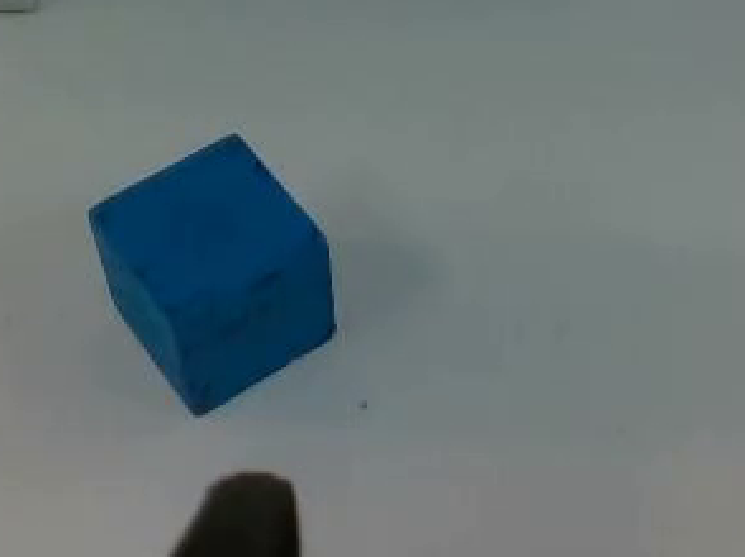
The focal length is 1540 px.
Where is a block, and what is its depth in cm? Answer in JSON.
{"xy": [214, 269], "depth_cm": 41.6}
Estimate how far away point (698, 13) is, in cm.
53.9
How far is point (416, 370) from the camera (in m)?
0.451
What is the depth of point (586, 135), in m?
0.505
